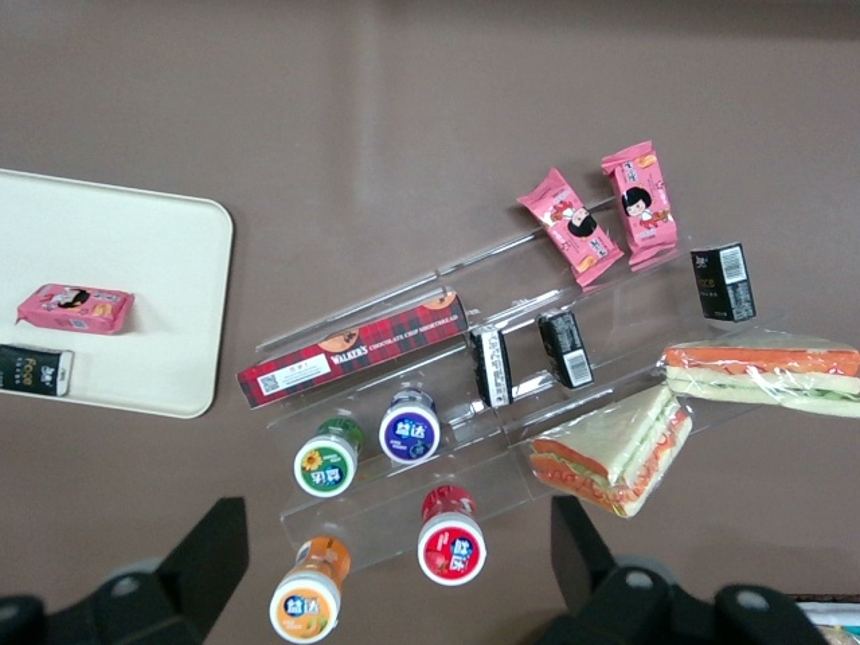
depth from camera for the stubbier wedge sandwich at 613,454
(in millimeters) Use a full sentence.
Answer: Looking through the camera, the stubbier wedge sandwich at 613,454 is about 396mm away.
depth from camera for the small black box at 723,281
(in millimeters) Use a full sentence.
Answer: Looking through the camera, the small black box at 723,281 is about 488mm away.
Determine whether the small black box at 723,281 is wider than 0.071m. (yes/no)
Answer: No
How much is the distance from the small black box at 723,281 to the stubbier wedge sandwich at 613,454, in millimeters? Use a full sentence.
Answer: In the real scene, the small black box at 723,281 and the stubbier wedge sandwich at 613,454 are separated by 216mm, point to point.
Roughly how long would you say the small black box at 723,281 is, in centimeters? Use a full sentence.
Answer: The physical length of the small black box at 723,281 comes to roughly 7.2cm.
